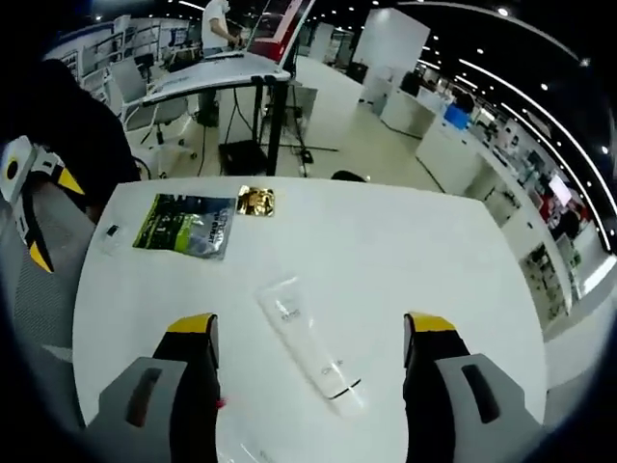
Is the small gold foil packet at x=255, y=202 small enough across to fit a 4 centimetres opening?
Nope

Estimate the camera's range to the small gold foil packet at x=255, y=202. I need it in cm. Roughly is fine. Say it as you would aloud.
Thirty-three centimetres

